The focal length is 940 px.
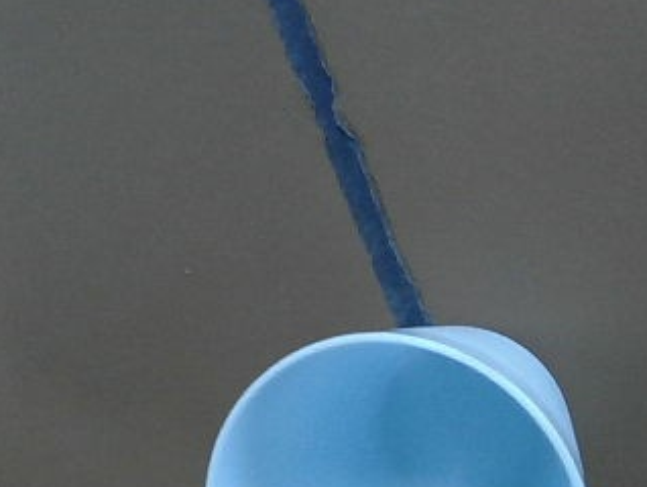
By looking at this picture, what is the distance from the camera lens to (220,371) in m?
0.279

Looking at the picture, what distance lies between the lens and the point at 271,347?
0.895 ft

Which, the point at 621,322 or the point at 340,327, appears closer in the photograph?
the point at 621,322

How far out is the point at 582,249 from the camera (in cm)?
24.2

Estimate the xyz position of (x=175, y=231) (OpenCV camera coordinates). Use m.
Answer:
(-0.044, -0.004, 0.281)

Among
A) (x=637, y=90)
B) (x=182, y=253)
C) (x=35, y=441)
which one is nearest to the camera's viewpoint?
(x=637, y=90)

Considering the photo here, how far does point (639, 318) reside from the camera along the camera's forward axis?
0.782ft

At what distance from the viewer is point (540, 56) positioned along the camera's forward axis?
243 mm

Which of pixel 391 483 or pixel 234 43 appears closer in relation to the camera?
pixel 391 483

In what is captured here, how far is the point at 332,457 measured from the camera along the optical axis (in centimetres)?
22.8

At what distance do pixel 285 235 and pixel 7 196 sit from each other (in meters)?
0.096

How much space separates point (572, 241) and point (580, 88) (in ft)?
0.126

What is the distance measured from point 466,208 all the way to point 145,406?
117 mm

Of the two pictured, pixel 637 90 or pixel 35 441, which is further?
pixel 35 441

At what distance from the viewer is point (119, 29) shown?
282 mm

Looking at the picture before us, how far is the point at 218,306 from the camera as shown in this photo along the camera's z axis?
0.278 meters

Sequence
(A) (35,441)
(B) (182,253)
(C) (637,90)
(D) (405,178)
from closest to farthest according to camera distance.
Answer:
(C) (637,90)
(D) (405,178)
(B) (182,253)
(A) (35,441)

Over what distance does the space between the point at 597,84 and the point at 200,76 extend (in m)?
0.110

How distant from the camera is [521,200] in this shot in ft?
0.809

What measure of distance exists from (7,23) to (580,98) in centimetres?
17.4

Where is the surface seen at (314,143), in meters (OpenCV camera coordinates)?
(-0.003, -0.028, 0.265)

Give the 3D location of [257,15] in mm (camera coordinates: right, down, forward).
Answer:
(-18, -63, 268)

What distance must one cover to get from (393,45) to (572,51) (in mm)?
46
